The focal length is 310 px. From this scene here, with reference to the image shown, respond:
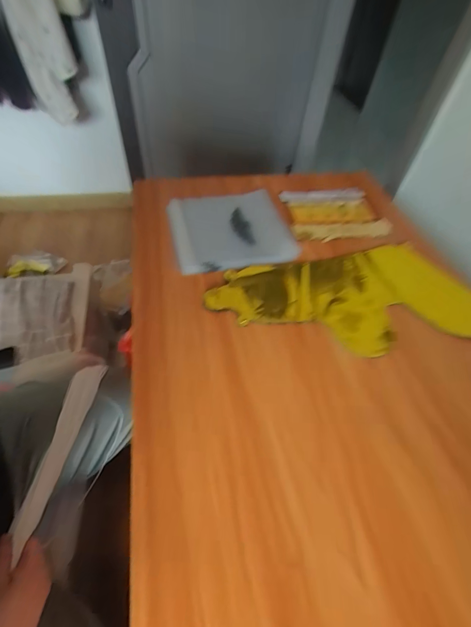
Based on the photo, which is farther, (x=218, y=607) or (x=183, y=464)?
(x=183, y=464)

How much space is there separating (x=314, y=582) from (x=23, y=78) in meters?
1.675

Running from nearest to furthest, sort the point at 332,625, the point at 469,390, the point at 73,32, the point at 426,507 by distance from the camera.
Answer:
the point at 332,625
the point at 426,507
the point at 469,390
the point at 73,32

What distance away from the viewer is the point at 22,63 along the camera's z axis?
1116 millimetres

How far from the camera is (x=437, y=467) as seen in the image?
33.2 cm

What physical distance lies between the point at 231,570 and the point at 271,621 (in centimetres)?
4.7

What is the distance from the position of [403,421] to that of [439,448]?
0.143ft

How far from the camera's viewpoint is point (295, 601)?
0.868ft

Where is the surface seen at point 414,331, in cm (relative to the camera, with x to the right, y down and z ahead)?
(25.5, 2.6, 43.6)

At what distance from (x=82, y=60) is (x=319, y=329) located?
60.69 inches

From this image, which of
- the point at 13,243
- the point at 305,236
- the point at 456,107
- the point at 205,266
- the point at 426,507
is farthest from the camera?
the point at 13,243

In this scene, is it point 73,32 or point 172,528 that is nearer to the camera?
point 172,528

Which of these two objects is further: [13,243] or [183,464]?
[13,243]

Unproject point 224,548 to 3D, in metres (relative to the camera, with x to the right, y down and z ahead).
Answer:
(-0.010, 0.221, 0.288)

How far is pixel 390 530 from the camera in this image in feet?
0.990

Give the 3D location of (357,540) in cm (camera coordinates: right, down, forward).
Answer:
(11.8, 22.0, 29.7)

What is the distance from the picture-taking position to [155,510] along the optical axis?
1.003ft

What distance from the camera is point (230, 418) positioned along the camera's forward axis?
0.363 metres

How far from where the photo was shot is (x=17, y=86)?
117.7 cm

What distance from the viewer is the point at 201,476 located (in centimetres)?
32.5

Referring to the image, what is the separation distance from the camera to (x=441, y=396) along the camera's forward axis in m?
0.378

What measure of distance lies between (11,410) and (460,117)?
3.469 feet

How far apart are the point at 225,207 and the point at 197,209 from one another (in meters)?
0.057
